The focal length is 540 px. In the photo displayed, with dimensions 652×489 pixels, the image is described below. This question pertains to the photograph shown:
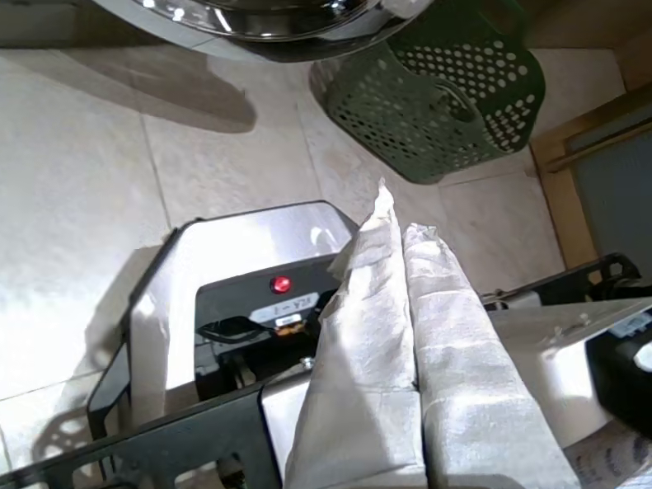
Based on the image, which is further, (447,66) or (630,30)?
(630,30)

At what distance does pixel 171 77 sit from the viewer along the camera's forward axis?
1112 mm

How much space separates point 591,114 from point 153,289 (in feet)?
3.796

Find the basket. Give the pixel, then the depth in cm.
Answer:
(433, 98), 100.6 cm

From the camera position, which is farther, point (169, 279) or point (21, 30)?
point (21, 30)

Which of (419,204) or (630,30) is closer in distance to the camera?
(419,204)

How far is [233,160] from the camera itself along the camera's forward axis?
1130 mm

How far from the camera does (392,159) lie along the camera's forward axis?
1262 mm

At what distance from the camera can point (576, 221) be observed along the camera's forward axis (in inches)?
56.93

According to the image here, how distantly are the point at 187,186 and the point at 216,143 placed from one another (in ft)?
0.372

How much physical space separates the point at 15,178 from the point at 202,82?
0.403 meters

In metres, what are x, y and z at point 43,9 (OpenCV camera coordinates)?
(-0.459, -0.381, 0.901)

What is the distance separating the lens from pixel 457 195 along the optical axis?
1383 mm

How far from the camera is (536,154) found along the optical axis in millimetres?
1509

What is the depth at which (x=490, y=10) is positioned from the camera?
111.7cm

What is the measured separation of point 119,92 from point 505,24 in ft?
2.604

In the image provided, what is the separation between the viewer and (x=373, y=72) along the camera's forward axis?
1.034 metres

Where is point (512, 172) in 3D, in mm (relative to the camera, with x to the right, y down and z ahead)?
(516, -200, 1479)
